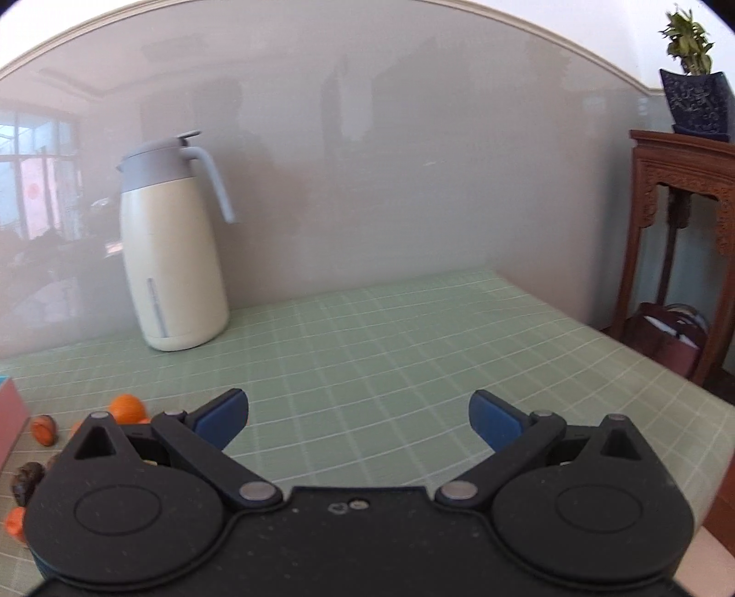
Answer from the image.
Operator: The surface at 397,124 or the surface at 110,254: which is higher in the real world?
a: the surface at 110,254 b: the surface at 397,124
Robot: b
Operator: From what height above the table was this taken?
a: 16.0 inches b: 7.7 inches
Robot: b
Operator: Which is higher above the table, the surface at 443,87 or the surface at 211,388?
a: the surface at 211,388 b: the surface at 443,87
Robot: b
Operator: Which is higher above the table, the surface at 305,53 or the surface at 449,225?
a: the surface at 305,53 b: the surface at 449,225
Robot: a
